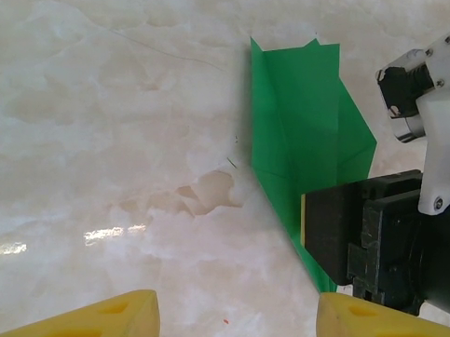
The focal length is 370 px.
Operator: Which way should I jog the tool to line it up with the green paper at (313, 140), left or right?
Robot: right
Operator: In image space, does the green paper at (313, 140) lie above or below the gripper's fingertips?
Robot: above
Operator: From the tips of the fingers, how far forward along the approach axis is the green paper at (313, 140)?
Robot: 16.7 centimetres
